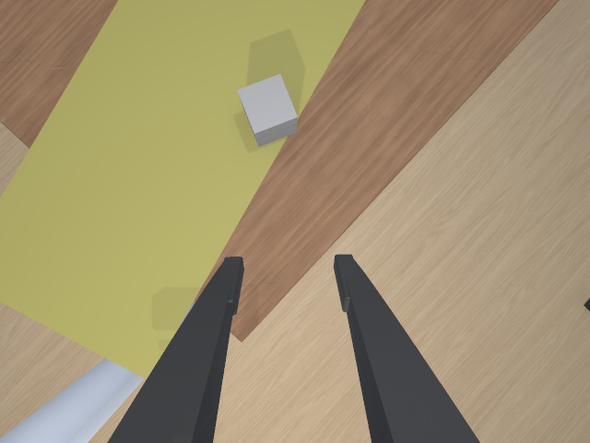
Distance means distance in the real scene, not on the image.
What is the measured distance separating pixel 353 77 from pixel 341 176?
0.124 metres

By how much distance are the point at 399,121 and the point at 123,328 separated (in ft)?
1.366

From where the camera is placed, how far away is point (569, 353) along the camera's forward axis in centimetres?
98.7

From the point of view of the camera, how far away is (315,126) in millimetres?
321

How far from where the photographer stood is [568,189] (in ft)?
3.242

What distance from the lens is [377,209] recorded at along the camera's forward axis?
3.140ft

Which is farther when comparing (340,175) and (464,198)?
(464,198)

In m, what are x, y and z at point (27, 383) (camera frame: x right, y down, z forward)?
(-0.924, 0.558, 0.904)

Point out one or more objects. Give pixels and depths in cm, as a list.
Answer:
- block (268, 110): 27.0 cm

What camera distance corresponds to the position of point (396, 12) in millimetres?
326

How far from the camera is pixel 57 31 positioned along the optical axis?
0.308 metres

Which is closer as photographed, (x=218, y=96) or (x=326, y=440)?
(x=218, y=96)

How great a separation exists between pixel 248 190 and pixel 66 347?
1057mm

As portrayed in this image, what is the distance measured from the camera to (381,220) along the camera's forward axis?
0.958m

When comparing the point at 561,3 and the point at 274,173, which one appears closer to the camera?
the point at 274,173

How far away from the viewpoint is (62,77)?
308 millimetres

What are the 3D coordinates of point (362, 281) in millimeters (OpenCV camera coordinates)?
(23, 20, 89)

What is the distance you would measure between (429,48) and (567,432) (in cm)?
147.8
